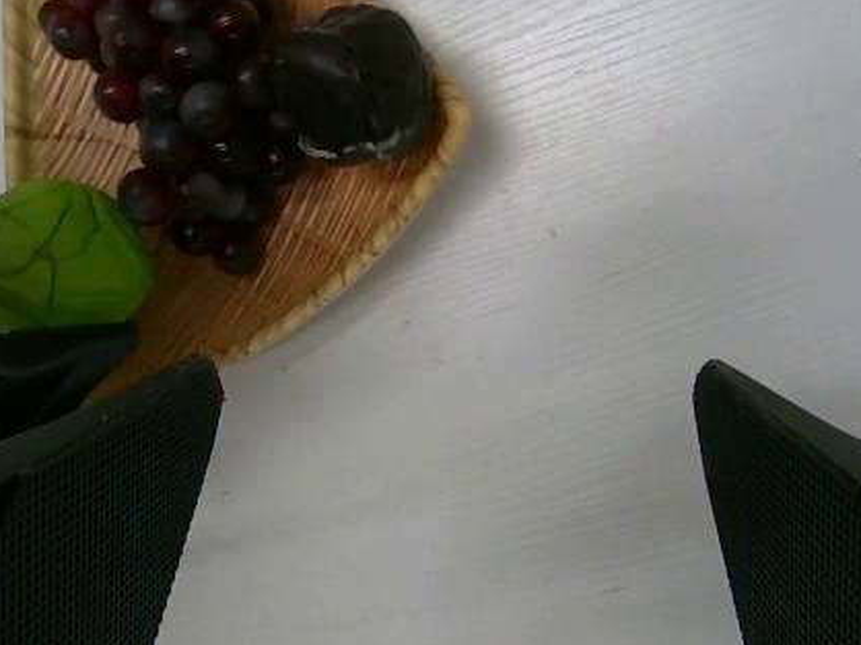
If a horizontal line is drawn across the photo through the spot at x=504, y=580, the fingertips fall above it.
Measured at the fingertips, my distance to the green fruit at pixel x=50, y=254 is 0.22m.
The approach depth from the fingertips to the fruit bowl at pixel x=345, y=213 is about 0.16m.
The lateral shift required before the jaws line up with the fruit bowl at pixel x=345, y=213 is 0.06m to the left.
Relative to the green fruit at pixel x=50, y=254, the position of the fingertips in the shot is lower.
